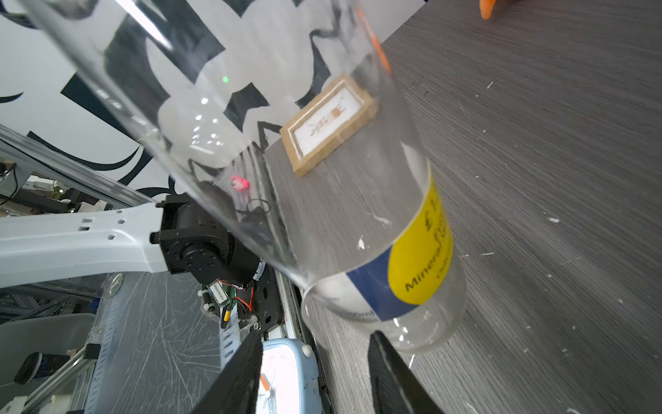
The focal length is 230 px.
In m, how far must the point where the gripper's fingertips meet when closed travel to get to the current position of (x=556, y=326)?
0.195

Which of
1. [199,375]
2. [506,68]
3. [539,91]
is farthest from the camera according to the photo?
[199,375]

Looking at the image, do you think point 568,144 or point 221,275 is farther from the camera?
point 221,275

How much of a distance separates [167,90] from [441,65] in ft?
1.303

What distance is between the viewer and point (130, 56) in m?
0.058

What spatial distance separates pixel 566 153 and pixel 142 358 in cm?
65.9

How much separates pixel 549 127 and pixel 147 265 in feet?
1.433

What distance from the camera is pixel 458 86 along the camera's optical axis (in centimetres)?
31.0

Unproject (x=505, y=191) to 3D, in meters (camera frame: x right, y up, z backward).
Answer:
(0.184, 0.016, -0.227)

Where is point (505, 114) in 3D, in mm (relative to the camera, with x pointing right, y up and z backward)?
(210, 98, -259)

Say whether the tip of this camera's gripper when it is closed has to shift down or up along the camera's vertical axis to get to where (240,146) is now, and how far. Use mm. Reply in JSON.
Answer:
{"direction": "up", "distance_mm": 68}

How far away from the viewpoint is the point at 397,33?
43.9 centimetres

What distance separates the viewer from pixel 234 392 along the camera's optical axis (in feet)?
0.211

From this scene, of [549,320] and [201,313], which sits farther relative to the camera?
[201,313]

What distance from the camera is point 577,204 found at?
195 mm

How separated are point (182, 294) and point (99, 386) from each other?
24.7 cm

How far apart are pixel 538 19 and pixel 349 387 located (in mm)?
459

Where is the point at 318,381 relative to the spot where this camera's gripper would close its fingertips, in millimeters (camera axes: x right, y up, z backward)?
(-1, -121, -151)

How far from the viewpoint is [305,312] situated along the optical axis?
0.913 ft

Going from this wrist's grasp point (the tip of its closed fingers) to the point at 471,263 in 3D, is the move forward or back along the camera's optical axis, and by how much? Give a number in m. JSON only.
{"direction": "forward", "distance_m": 0.123}

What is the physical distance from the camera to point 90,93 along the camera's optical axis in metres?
0.403

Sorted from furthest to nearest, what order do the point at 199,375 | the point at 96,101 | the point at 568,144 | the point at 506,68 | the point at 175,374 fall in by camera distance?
1. the point at 96,101
2. the point at 175,374
3. the point at 199,375
4. the point at 506,68
5. the point at 568,144

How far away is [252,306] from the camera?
12.88 inches

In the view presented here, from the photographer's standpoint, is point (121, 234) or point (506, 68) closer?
point (121, 234)

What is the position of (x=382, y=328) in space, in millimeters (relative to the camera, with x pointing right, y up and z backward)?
(31, -54, -113)

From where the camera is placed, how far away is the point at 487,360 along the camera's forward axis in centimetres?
18.4

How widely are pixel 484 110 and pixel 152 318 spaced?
63.9 centimetres
